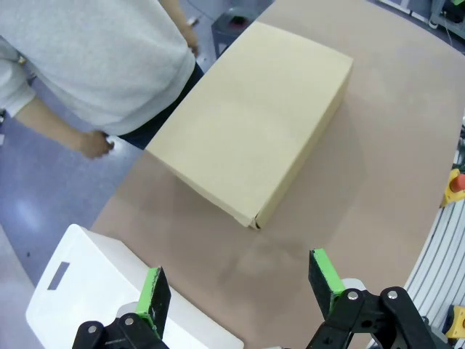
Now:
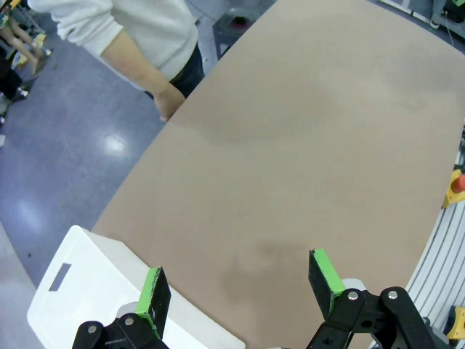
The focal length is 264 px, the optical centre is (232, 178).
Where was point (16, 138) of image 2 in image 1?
[14, 137]
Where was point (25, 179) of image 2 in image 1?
[24, 179]
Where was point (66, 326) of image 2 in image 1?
[65, 326]
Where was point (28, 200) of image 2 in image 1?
[27, 199]
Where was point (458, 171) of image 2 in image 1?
[457, 170]
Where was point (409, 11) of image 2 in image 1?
[408, 12]
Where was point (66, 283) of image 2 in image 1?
[65, 282]
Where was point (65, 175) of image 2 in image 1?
[64, 175]
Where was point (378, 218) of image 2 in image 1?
[377, 217]
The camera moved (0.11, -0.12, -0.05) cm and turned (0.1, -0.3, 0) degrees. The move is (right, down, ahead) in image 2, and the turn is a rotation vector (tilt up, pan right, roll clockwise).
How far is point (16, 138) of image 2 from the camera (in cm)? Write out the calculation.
Same point in image 1: (14, 137)
Lens distortion: too large to triangulate
Depth ≈ 212.6 cm
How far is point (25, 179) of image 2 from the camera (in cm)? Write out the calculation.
Same point in image 1: (24, 179)
Lens distortion: too large to triangulate
Depth ≈ 191.4 cm
